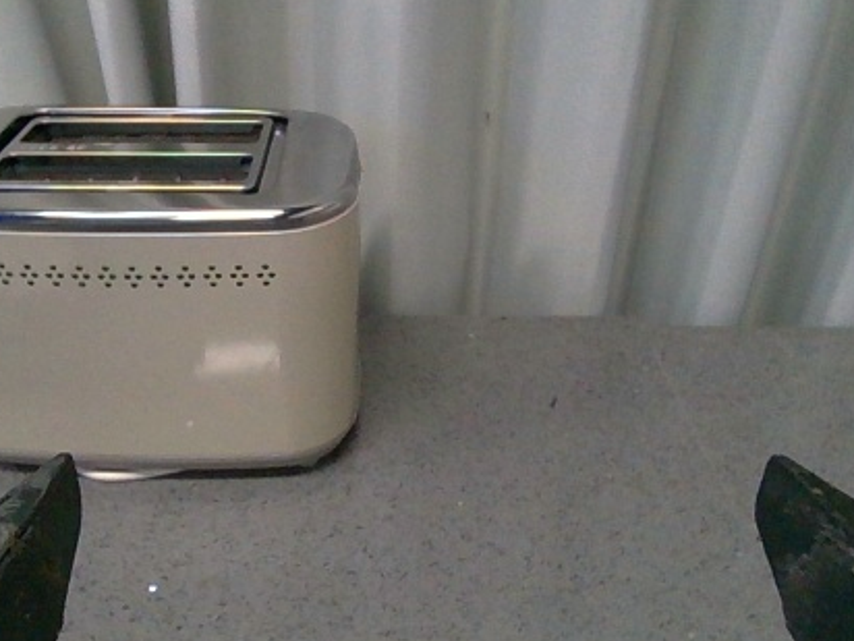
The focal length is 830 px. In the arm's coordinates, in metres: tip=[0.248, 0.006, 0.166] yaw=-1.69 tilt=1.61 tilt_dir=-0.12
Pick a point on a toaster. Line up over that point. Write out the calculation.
Toaster: pixel (133, 276)
Where the gripper would land: below the picture
Error right in the picture ≈ -0.114 m
Error up in the picture ≈ 0.290 m
Picture right, in the arm's axes = (cos(yaw), sin(yaw)) = (cos(-1.69), sin(-1.69)) = (-0.119, -0.993)
Picture up, in the arm's axes = (-sin(yaw), cos(yaw)) = (0.993, -0.119)
Move = error right · picture right + error up · picture up = -0.114 · (-0.119, -0.993) + 0.290 · (0.993, -0.119) = (0.302, 0.079) m
Target = tip + move = (0.248, 0.006) + (0.302, 0.079) = (0.550, 0.085) m
Distance to move = √(0.302² + 0.079²) = 0.312 m
Already lined up (within 0.02 m)? 0.312 ≥ 0.02, so no
